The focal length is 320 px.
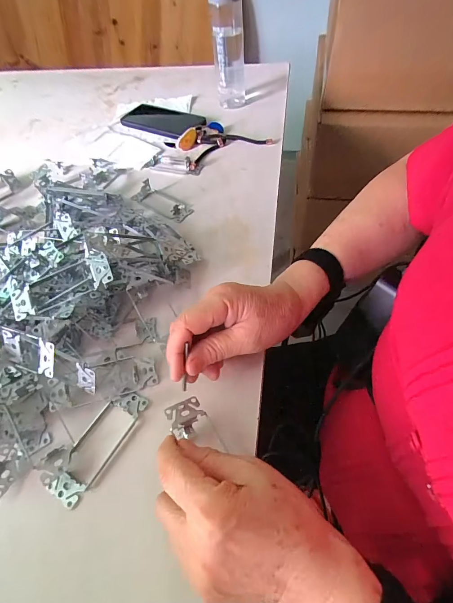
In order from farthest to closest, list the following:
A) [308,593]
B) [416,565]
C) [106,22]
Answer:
[106,22], [416,565], [308,593]

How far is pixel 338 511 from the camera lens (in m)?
0.337

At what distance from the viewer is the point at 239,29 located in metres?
0.583

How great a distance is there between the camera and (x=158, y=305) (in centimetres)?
38.6

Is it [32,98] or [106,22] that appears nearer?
[32,98]

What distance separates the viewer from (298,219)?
1.348 meters

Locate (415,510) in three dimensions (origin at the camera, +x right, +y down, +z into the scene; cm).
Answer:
(16.7, 18.6, 28.8)

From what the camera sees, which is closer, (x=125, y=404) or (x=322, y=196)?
(x=125, y=404)

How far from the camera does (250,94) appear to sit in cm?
67.0

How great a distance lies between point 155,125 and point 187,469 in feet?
2.022

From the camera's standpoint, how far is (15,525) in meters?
0.269

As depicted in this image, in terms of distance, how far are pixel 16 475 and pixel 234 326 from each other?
23.5cm

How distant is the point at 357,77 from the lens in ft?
2.568

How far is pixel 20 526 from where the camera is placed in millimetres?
269

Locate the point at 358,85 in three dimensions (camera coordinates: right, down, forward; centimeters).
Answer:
(32.5, -53.5, 80.1)

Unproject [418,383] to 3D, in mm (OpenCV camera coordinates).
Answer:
(130, 56, 220)

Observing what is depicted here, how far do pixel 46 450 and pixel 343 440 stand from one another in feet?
0.992

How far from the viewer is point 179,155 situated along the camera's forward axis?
1.842 feet

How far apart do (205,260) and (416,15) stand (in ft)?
2.416

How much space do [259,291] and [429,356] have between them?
144 millimetres

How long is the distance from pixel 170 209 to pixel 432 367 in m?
0.393

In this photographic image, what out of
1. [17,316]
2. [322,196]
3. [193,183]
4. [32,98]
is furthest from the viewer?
[322,196]

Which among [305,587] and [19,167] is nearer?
[305,587]
